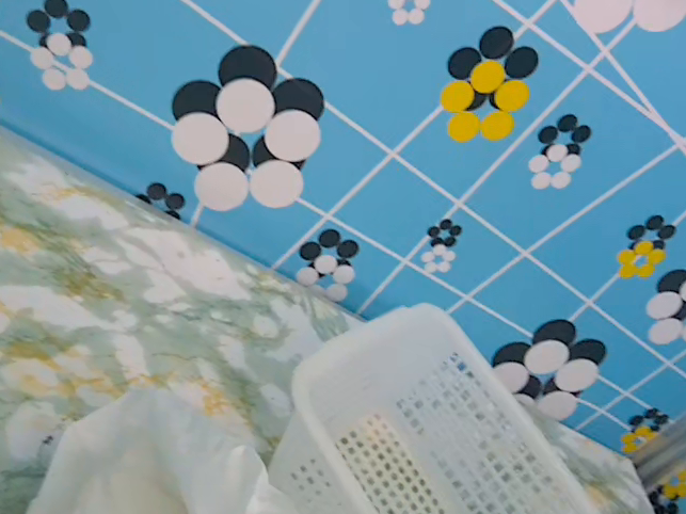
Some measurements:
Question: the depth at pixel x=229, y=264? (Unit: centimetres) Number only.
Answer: 72.6

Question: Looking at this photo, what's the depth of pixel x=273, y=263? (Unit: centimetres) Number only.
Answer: 80.1

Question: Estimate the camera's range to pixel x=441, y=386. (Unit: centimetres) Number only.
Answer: 72.0

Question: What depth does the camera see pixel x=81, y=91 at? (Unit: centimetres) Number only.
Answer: 64.4

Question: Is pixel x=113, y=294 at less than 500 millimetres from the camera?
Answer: No

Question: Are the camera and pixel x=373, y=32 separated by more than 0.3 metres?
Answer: Yes

